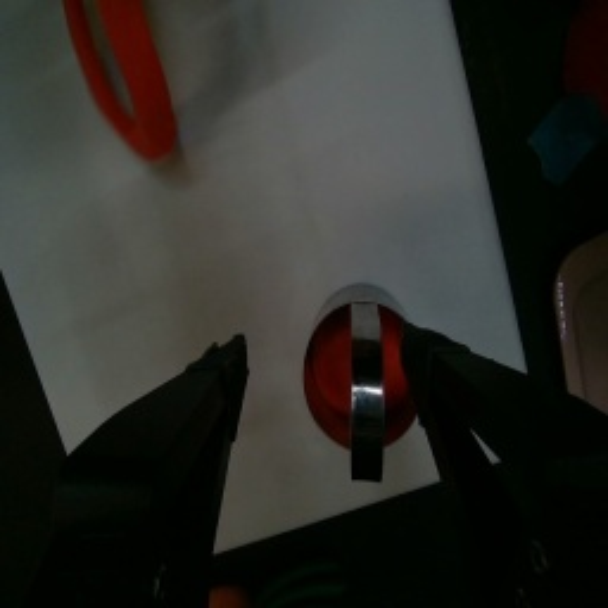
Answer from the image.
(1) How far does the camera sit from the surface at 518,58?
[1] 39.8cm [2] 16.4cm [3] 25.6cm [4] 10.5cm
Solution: 2
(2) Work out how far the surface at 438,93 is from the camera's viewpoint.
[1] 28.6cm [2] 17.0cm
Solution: 2
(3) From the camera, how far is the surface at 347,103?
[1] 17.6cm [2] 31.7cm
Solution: 1
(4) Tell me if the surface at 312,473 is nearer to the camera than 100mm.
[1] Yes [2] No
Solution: 2
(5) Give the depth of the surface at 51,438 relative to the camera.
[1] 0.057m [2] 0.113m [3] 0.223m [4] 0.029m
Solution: 3
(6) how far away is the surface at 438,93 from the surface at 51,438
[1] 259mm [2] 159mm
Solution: 1
